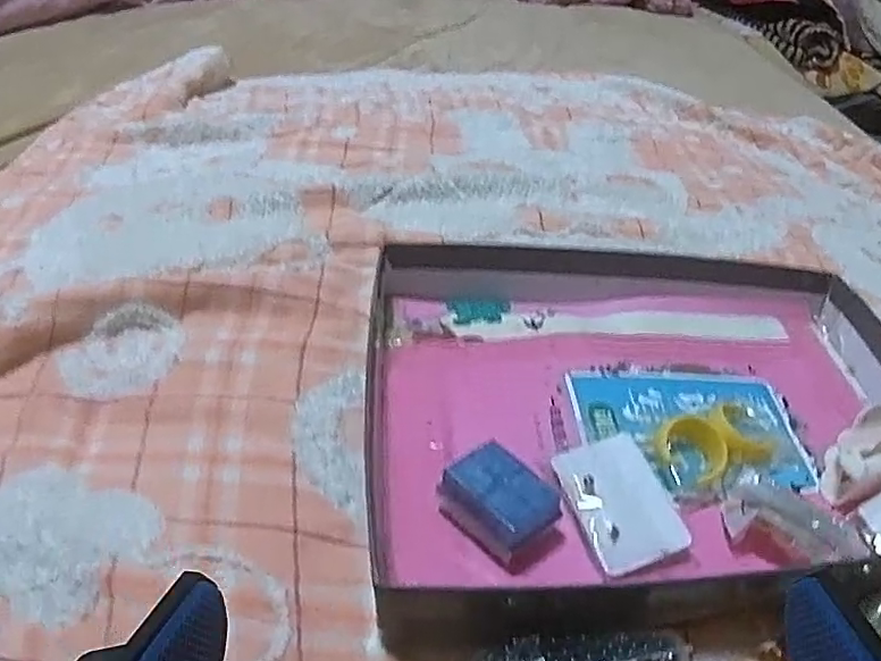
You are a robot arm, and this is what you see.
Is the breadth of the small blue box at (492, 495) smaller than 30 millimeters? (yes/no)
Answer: no
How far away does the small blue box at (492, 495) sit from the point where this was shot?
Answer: 10.7 inches
